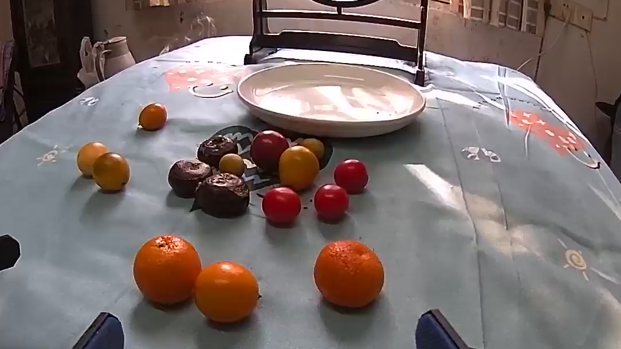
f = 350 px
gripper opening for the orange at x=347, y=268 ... 4.3 cm
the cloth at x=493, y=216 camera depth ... 26.7 cm
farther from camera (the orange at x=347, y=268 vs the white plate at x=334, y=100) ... The white plate
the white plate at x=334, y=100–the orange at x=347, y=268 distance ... 34.7 cm
